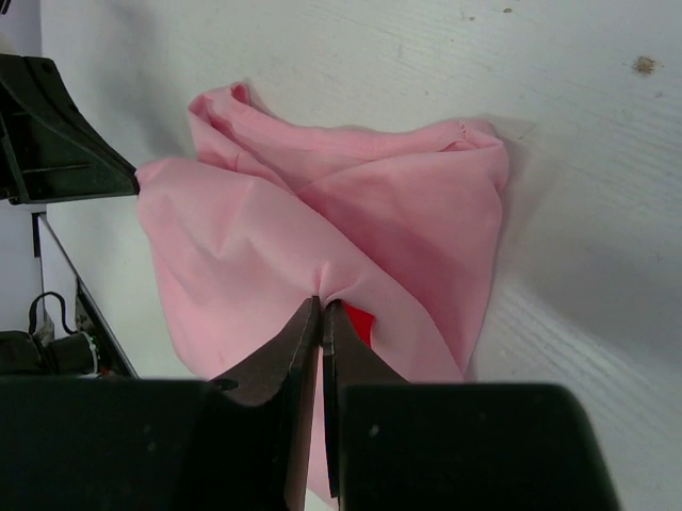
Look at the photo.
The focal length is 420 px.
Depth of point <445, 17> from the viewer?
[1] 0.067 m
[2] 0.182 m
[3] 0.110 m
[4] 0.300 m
[2]

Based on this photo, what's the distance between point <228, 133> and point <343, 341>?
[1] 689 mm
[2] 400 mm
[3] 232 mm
[3]

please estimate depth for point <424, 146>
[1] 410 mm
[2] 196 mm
[2]

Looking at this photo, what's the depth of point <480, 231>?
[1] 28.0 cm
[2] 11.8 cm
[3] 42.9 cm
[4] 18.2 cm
[4]

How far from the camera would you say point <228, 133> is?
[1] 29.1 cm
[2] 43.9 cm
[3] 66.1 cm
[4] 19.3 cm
[1]

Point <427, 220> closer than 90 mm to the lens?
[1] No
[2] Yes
[1]

